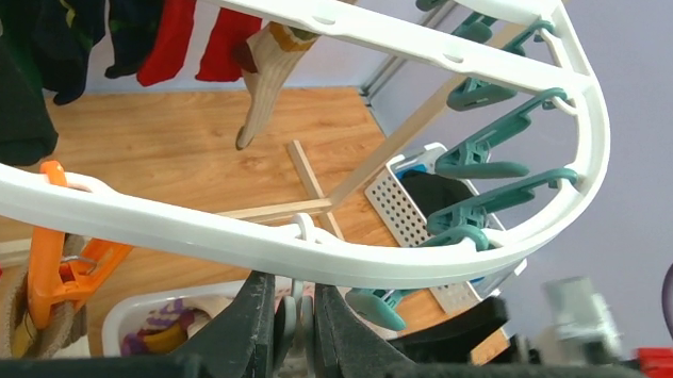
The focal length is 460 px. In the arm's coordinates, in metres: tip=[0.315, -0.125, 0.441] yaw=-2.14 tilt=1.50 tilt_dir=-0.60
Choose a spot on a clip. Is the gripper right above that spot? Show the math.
Clip: at (477, 94)
Spot straight below the gripper: (296, 281)
Error right in the image ≈ 0.085 m
Error up in the image ≈ 0.117 m
Image right, in the arm's axes = (cos(yaw), sin(yaw)) = (cos(-2.14), sin(-2.14)) = (-0.539, -0.842)
Image up, in the arm's axes = (-sin(yaw), cos(yaw)) = (0.842, -0.539)
Move = error right × image right + error up × image up = 0.085 × (-0.539, -0.842) + 0.117 × (0.842, -0.539) = (0.053, -0.135) m
Goal = tip + move = (0.315, -0.125) + (0.053, -0.135) = (0.368, -0.260) m
Length of the move = √(0.053² + (-0.135)²) = 0.145 m
Lined up (within 0.02 m)? 0.145 ≥ 0.02, so no
